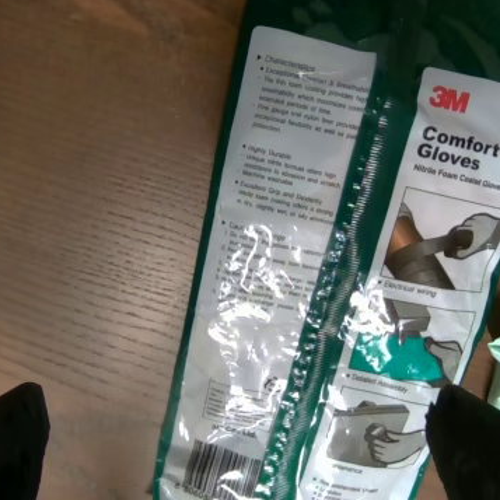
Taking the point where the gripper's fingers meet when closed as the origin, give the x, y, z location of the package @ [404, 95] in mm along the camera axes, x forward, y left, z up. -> [82, -67, 93]
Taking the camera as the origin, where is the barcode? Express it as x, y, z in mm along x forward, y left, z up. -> [228, 6, -113]
